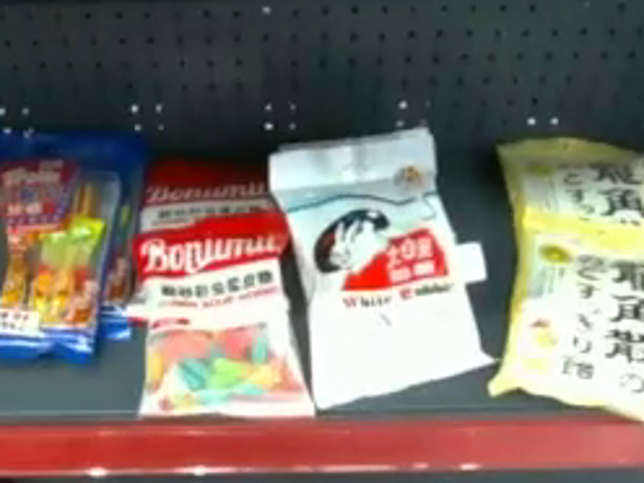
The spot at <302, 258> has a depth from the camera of 669 mm.
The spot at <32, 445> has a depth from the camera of 602 mm.
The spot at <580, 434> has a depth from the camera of 626 mm.
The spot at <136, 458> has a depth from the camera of 610 mm.
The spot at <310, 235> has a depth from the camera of 678 mm.
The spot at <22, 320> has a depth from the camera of 625 mm.
